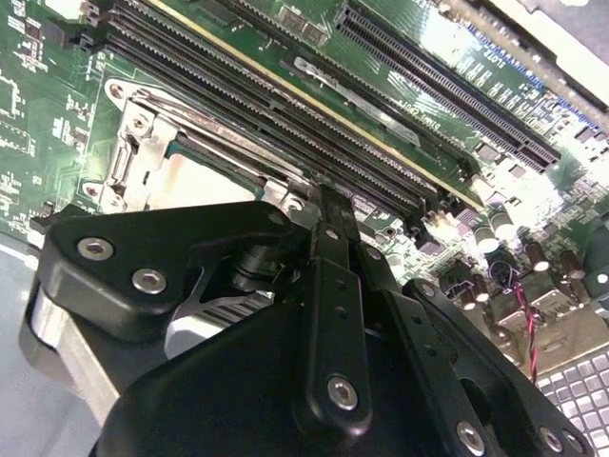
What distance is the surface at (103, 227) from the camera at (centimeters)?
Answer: 7.6 cm
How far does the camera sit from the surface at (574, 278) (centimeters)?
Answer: 16.2 cm
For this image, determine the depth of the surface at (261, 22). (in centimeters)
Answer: 12.3 cm
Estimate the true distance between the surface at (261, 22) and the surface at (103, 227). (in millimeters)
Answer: 87 mm
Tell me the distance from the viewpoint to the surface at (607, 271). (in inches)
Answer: 6.2 in
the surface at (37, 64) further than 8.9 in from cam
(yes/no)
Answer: No
